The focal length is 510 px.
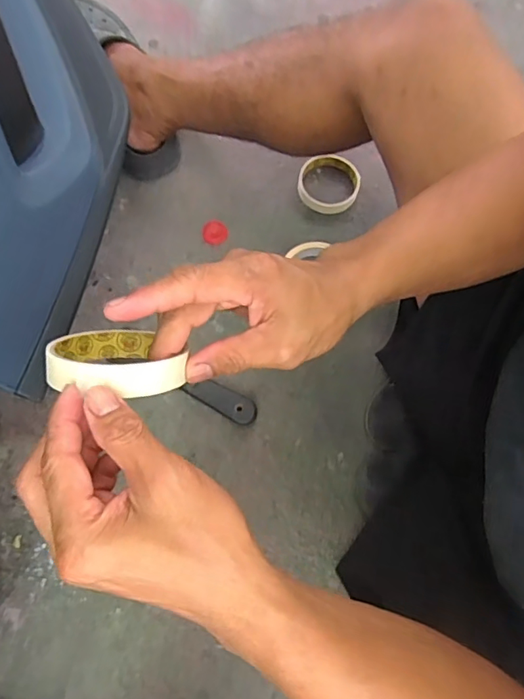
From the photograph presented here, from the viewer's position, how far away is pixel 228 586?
0.234 metres

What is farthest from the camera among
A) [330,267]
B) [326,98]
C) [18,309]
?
[326,98]

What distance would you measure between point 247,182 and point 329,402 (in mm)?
333

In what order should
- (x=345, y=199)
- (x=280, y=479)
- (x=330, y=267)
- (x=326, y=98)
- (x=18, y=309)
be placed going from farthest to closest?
(x=345, y=199) > (x=280, y=479) > (x=326, y=98) > (x=18, y=309) > (x=330, y=267)

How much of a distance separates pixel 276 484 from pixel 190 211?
0.381m

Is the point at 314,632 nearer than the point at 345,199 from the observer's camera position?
Yes

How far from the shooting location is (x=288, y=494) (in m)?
0.586

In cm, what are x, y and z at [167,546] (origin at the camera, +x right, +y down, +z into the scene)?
(-4.2, 8.9, 22.9)

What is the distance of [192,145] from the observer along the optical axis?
715mm

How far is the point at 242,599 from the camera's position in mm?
236

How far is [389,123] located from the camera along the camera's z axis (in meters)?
0.482

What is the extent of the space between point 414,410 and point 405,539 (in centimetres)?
13.9

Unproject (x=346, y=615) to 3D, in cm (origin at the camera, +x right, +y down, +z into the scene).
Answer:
(4.6, 14.5, 27.6)

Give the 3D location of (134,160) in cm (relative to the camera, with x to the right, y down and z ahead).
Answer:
(-17.4, -25.7, 69.2)

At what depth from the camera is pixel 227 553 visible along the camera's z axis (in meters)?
0.236

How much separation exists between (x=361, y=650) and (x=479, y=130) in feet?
1.391

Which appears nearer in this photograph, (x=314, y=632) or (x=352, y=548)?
(x=314, y=632)

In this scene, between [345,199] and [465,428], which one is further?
[345,199]

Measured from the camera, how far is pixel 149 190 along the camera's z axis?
2.319 feet

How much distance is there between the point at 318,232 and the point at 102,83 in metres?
0.321

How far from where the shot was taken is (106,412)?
25.4 cm

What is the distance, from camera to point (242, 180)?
722mm

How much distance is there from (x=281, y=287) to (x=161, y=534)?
14.5 cm
